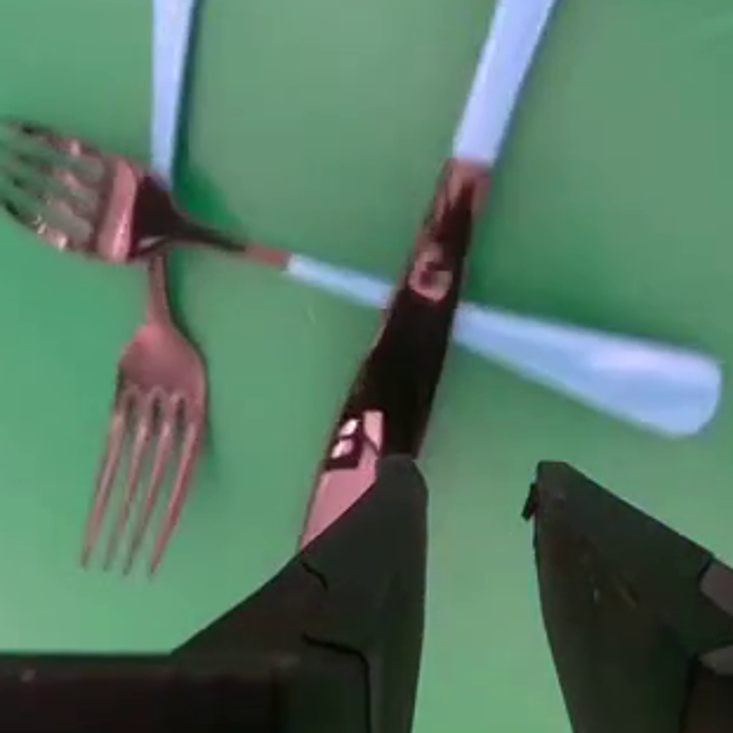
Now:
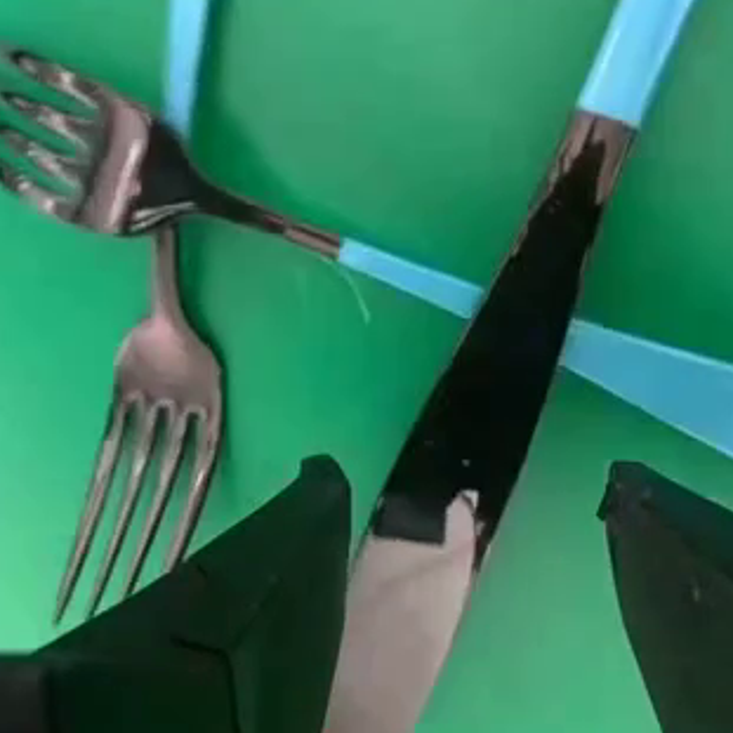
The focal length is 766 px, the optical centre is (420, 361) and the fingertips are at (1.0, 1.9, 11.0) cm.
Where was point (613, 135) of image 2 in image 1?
[479, 174]
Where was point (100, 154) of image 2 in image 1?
[104, 202]
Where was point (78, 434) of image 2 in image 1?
[88, 424]
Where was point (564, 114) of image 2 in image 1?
[446, 158]
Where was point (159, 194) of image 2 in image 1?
[148, 228]
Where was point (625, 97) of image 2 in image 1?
[484, 144]
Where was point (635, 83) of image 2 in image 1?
[490, 133]
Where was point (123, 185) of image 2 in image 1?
[123, 224]
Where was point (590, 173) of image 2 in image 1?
[466, 204]
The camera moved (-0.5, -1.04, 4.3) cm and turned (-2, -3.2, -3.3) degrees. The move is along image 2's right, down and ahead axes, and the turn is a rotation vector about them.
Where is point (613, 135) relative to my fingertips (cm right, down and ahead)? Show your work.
Same point in image 1: (479, 174)
Lens distortion: small
Corrected for the turn = (479, 174) rotated by (2, 3.2, 3.3) degrees = (535, 149)
Disparity in x = 535 - 613 = -78 px
Pixels from centre = 535 - 420 = 115 px
Depth = (focal length * move right - pixels from centre * move ahead) / disparity = (766 * (-0.5) - 115 * 4.3) / (-78) = (-383 - 494.5) / (-78) = -877.5 / (-78) = 11.2 cm
Right of the camera = (x - centre x) * depth / focal length = (613 - 420) * 11.2 / 766 = 2.8 cm
Down from the camera = (y - centre y) * depth / focal length = (135 - 361) * 11.2 / 766 = -3.3 cm
From the fingertips = (right, down, depth) - fingertips = (2.8, -3.3, 11.2) - (1.0, 1.9, 11.0) = (1.8, -5.2, 0.2) cm
Is that point where the fingertips would close? no
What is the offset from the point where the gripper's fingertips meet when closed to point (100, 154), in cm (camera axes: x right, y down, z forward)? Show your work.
Same point in image 1: (104, 202)
Lens distortion: small
Corrected for the turn = (104, 202) rotated by (2, 3.2, 3.3) degrees = (161, 161)
Disparity in x = 161 - 100 = 61 px
Pixels from centre = 161 - 420 = -259 px
Depth = (focal length * move right - pixels from centre * move ahead) / disparity = (766 * (-0.5) - (-259) * 4.3) / 61 = (-383 - (-1113.7)) / 61 = 730.7 / 61 = 12.0 cm
Right of the camera = (x - centre x) * depth / focal length = (100 - 420) * 12.0 / 766 = -5.0 cm
Down from the camera = (y - centre y) * depth / focal length = (154 - 361) * 12.0 / 766 = -3.2 cm
From the fingertips = (right, down, depth) - fingertips = (-5.0, -3.2, 12.0) - (1.0, 1.9, 11.0) = (-6.0, -5.1, 1.0) cm
Is that point where the fingertips would close? no
